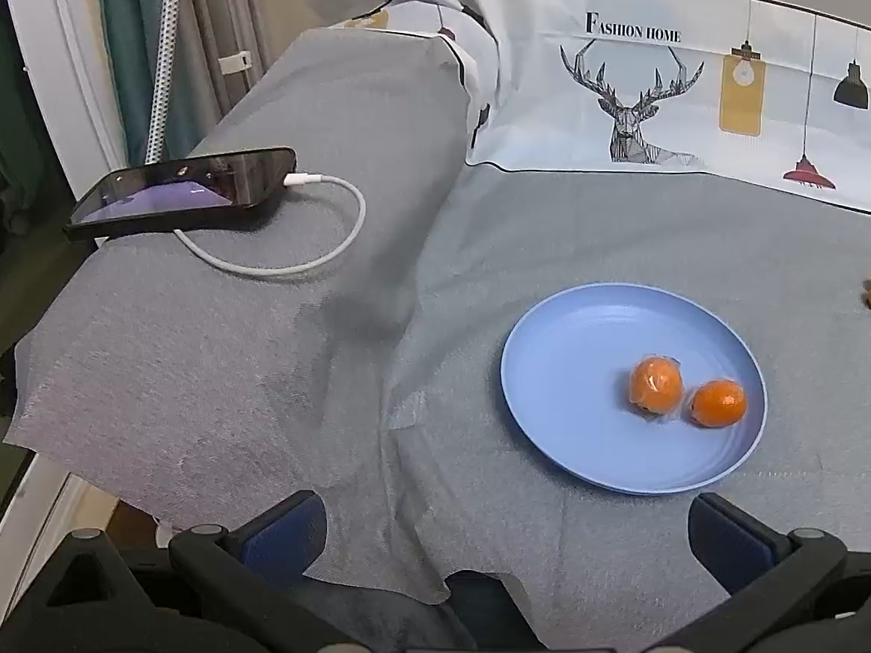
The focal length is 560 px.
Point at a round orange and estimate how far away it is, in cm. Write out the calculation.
Pixel: (720, 405)
Edges: (719, 380), (719, 427)
Size in pixels = 427 - 380 = 47 px
Actual size ≈ 3.4 cm
Distance from the camera = focal length · actual size / size in pixels = 560 · 3.4 / 47 = 40.5 cm
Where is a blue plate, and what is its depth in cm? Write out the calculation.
Pixel: (570, 354)
Edges: (505, 346), (761, 431)
Size in pixels = √((761 - 505)² + (431 - 346)²) = 270 px
Actual size ≈ 19.8 cm
Distance from the camera = focal length · actual size / size in pixels = 560 · 19.8 / 270 = 41.1 cm
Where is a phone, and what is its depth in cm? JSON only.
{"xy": [221, 188], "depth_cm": 29.2}
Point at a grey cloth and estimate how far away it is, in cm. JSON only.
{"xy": [196, 391], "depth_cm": 22.9}
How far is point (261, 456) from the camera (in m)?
0.236
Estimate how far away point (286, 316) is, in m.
0.269
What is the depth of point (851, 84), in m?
0.600
